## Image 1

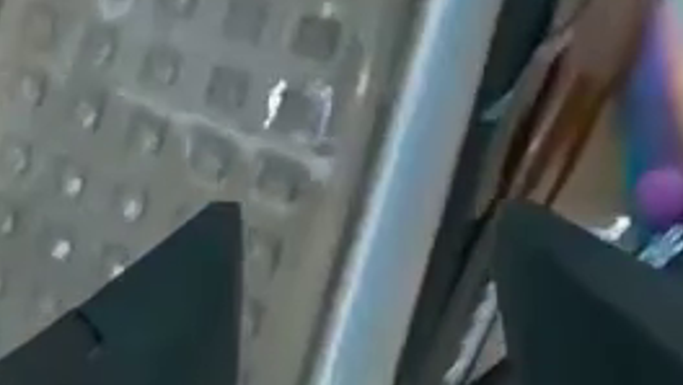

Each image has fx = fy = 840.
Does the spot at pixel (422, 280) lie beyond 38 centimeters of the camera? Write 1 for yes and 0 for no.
0
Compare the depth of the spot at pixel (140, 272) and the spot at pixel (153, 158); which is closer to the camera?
spot at pixel (140, 272)
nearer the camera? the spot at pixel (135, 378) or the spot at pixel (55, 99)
spot at pixel (135, 378)
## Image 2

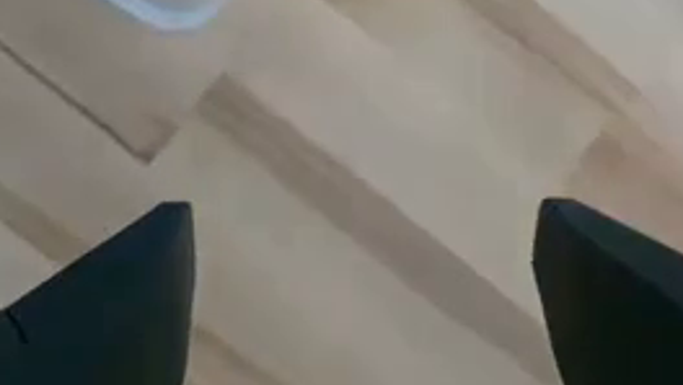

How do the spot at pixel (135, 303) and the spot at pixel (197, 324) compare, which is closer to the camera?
spot at pixel (135, 303)
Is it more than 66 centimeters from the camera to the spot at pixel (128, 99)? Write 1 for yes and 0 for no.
0
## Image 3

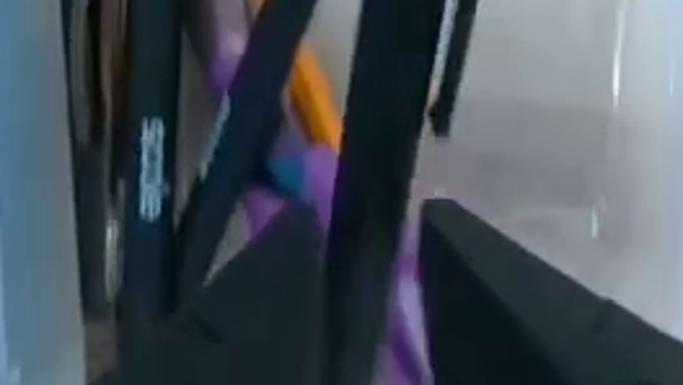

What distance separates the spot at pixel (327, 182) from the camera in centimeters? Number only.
17.2
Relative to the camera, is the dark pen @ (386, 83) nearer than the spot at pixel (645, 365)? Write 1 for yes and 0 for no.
0
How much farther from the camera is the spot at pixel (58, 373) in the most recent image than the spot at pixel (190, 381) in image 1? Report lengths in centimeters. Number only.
13.3
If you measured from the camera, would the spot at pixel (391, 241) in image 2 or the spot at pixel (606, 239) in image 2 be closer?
spot at pixel (606, 239) in image 2
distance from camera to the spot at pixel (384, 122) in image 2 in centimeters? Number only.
31.5
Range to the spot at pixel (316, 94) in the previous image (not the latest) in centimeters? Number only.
30.8
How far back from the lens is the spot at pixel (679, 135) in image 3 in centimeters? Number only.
17.1
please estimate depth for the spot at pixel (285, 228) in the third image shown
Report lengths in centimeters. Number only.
9.6
